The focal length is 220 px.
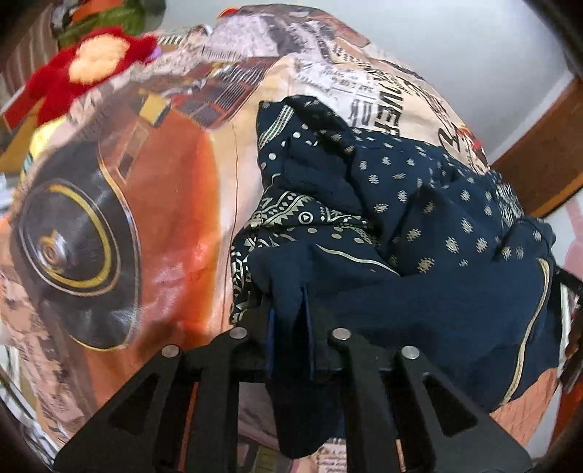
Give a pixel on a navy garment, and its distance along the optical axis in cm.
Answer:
(437, 218), 14.2 cm

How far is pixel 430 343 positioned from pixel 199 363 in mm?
119

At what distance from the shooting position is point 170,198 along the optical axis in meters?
0.15

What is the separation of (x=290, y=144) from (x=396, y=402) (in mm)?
235

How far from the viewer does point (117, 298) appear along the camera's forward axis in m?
0.12

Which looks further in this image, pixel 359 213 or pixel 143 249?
pixel 359 213

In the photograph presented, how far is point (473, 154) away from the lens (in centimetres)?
38.0

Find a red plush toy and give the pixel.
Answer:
[91,65]

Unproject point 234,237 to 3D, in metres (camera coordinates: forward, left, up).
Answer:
(0.181, 0.048, -0.003)

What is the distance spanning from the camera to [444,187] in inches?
6.73

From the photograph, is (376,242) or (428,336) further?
(376,242)

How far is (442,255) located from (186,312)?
0.19m

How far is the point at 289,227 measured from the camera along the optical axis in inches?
7.15

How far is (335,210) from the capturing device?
19.6 centimetres

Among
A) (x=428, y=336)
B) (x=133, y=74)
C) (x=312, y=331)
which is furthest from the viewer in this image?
(x=133, y=74)

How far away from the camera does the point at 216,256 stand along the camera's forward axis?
17.1 centimetres

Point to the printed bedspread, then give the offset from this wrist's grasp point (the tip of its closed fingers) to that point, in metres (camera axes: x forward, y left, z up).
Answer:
(164, 218), offset (0.015, 0.094, 0.046)

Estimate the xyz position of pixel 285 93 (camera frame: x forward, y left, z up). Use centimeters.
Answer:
(26.3, 0.9, 19.2)

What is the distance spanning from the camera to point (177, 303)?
143mm

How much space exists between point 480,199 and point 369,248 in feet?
0.41
